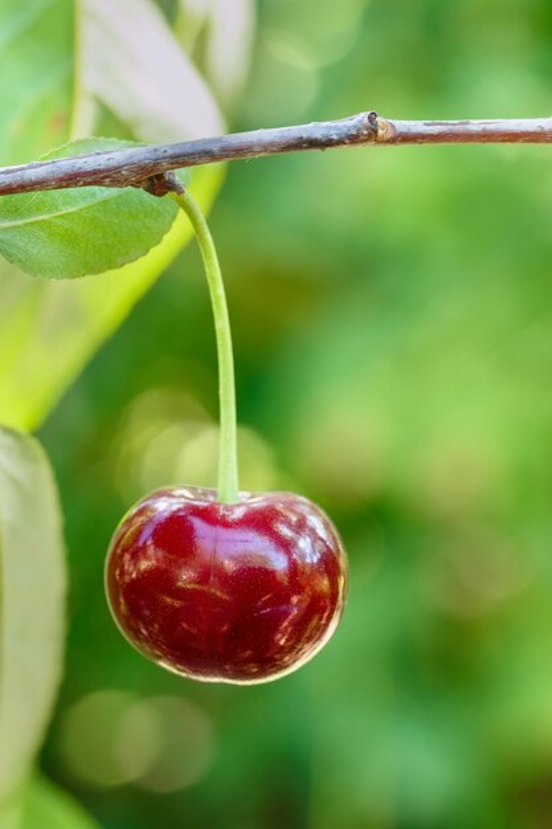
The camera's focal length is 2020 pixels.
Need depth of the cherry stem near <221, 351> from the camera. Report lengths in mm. 195 mm
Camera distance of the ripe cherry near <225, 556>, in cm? 19 cm
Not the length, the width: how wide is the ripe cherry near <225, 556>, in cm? 2 cm
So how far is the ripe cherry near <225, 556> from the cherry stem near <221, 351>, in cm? 2 cm
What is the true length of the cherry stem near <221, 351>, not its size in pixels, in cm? 3 cm
